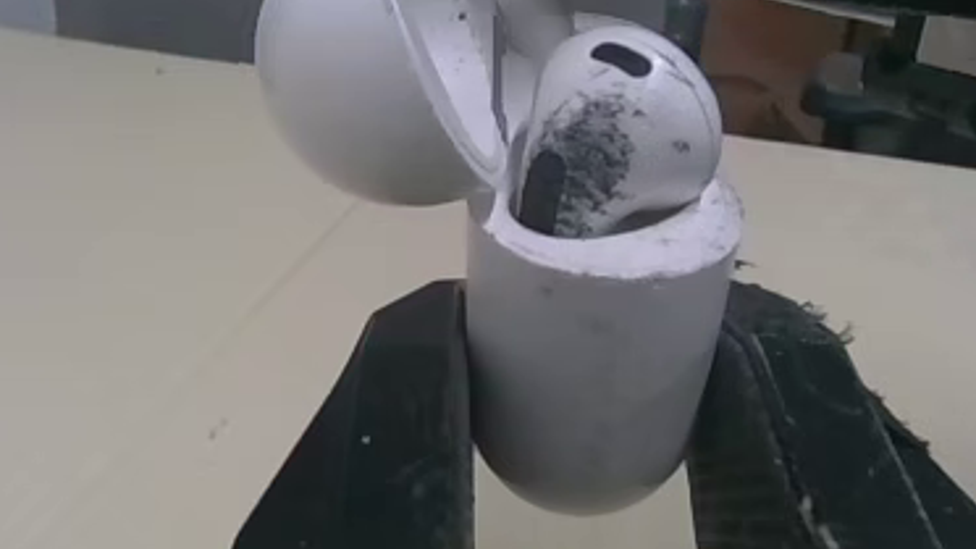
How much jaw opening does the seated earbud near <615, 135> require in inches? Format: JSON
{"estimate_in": 0.5}

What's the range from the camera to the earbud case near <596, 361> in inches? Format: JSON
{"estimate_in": 2.9}

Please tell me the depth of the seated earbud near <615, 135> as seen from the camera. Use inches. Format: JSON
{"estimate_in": 2.7}

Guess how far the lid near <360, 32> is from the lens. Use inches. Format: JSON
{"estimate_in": 2.7}

